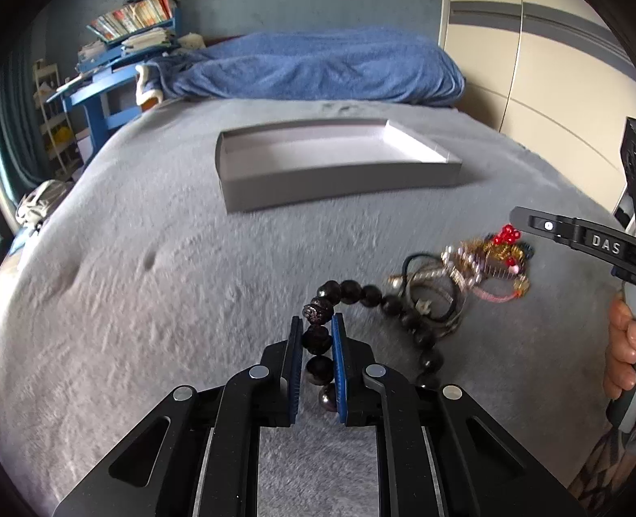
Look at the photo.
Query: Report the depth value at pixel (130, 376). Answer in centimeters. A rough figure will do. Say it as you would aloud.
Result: eleven centimetres
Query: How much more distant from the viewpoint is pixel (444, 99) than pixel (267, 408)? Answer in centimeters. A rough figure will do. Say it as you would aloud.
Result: seventy-six centimetres
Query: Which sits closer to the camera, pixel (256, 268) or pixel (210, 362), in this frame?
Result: pixel (210, 362)
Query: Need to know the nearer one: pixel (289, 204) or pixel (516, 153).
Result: pixel (289, 204)
